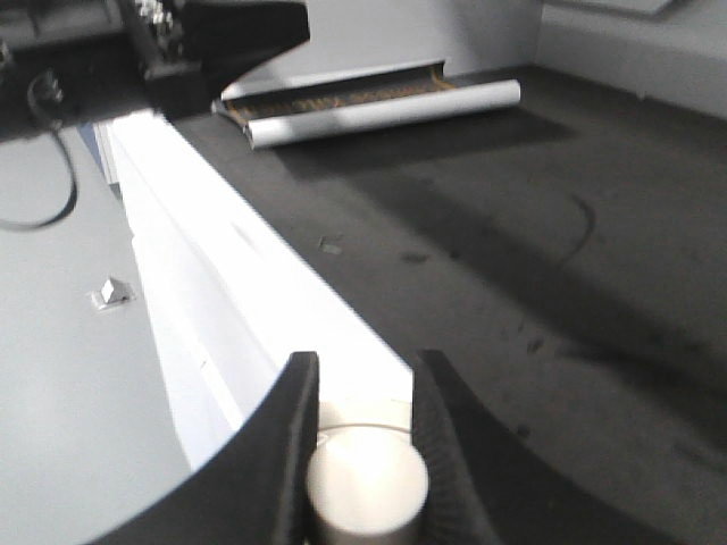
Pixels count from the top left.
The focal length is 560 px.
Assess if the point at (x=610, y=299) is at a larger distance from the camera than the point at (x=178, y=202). No.
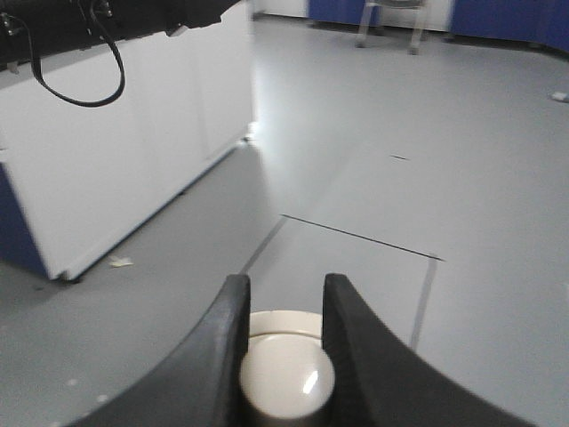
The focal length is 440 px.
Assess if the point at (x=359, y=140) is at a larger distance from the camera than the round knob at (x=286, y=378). Yes.
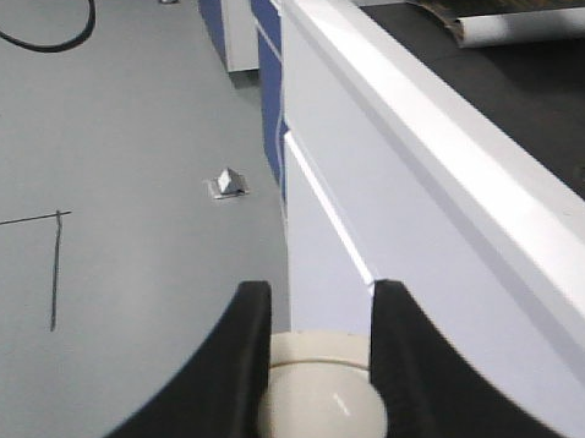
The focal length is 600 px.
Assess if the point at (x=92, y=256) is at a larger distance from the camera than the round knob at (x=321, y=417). Yes.
